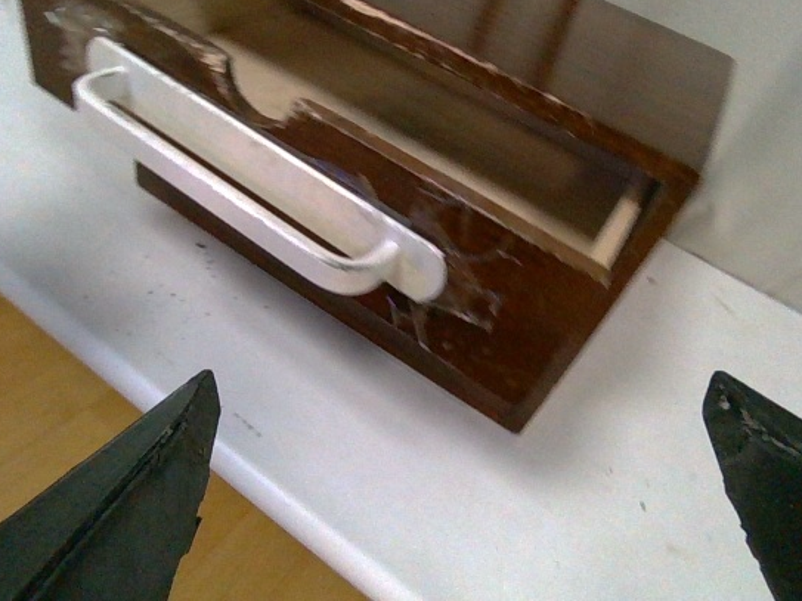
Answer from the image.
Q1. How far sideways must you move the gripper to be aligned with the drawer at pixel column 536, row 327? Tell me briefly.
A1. Best guess: 4.4 centimetres right.

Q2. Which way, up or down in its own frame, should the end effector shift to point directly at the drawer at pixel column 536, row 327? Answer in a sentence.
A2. You'd move down.

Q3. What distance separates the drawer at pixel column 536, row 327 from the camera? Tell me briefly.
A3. About 22.7 centimetres from the camera.

